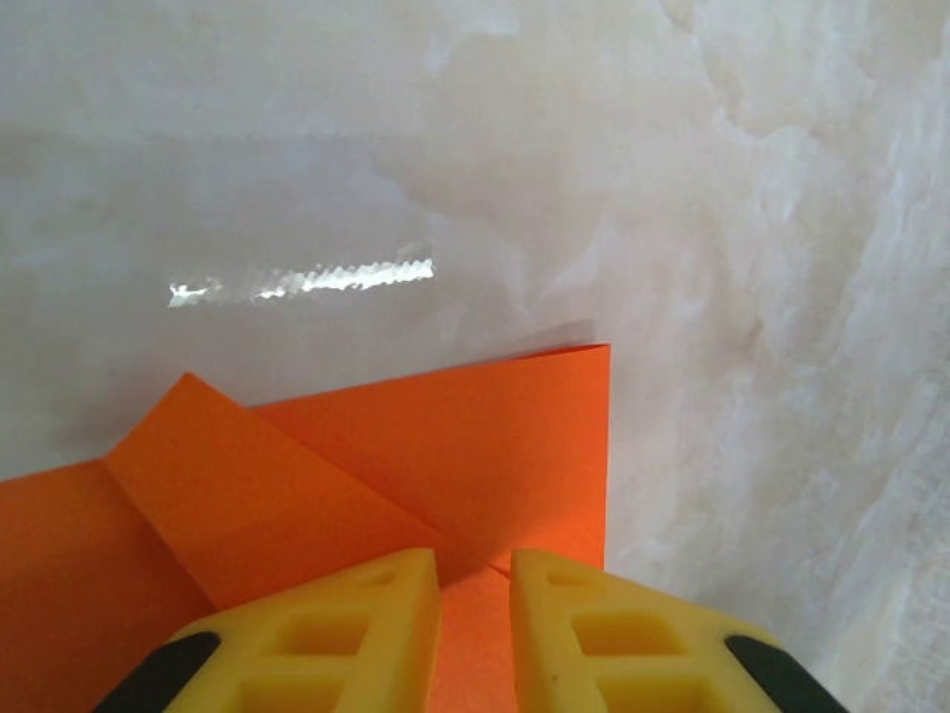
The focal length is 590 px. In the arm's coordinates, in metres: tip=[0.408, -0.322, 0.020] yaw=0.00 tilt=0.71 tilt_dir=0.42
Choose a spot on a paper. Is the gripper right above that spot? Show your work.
Paper: pixel (447, 447)
Spot straight below the gripper: (464, 570)
Error right in the image: about -0.003 m
Error up in the image: about 0.021 m
Image right, in the arm's axes = (cos(yaw), sin(yaw)) = (cos(0.00), sin(0.00)) = (1.000, 0.000)
Image up, in the arm's axes = (-sin(yaw), cos(yaw)) = (0.000, 1.000)
Move = error right * image right + error up * image up = -0.003 * (1.000, 0.000) + 0.021 * (0.000, 1.000) = (-0.003, 0.021) m
Goal = tip + move = (0.408, -0.322) + (-0.003, 0.021) = (0.405, -0.301) m
Length of the move = sqrt((-0.003)^2 + 0.021^2) = 0.021 m
Lined up (within 0.02 m)? 0.021 >= 0.02, so no
